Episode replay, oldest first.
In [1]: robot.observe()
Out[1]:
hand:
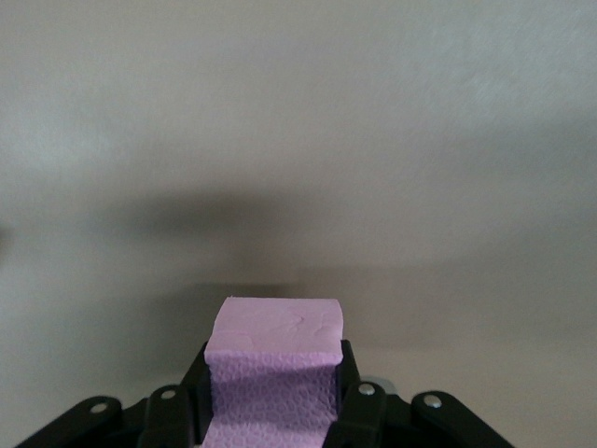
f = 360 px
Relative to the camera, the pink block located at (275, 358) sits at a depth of 13cm.
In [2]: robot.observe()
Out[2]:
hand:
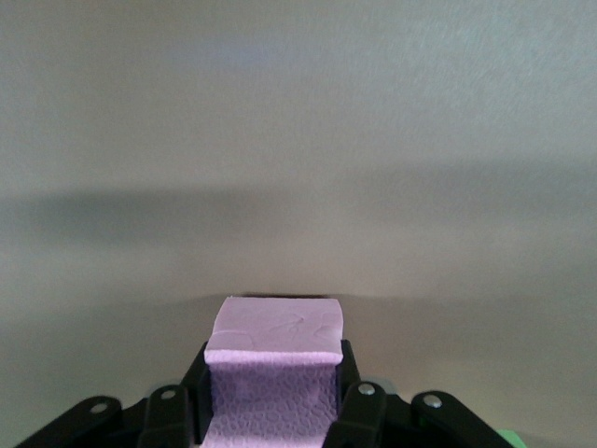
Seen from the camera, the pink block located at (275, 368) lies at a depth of 13cm.
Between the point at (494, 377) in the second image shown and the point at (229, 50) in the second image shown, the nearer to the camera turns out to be the point at (229, 50) in the second image shown.
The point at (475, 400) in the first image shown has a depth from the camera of 27cm.
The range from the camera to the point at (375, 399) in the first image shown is 11cm.
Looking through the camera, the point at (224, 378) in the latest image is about 13cm away.
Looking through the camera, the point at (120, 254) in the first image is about 27cm away.
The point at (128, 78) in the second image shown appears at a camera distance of 17cm.
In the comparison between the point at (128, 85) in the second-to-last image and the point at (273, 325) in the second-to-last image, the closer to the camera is the point at (273, 325) in the second-to-last image.
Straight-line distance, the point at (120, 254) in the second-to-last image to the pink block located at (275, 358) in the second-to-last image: 19cm.
